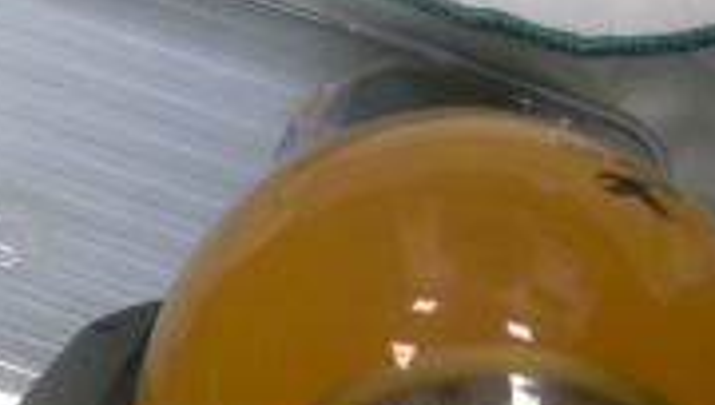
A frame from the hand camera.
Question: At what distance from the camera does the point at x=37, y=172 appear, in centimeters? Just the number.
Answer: 21.4

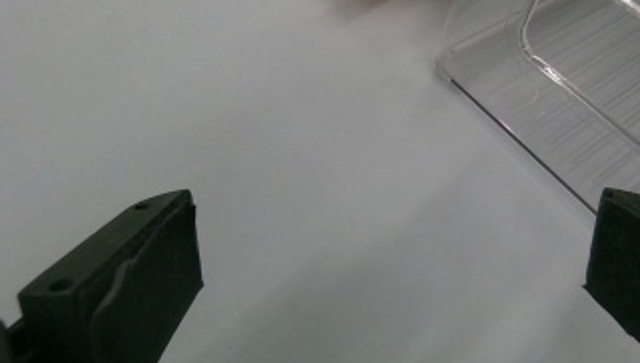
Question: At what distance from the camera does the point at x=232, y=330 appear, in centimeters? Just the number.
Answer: 13.1

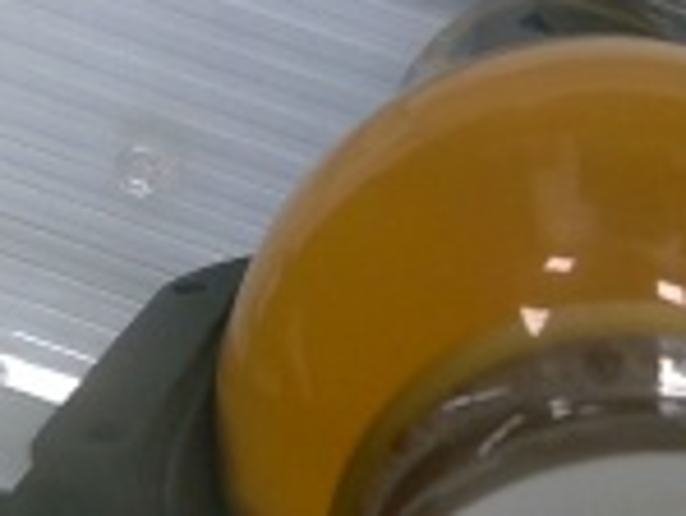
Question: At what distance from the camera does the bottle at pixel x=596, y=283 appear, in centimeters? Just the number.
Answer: 7.2

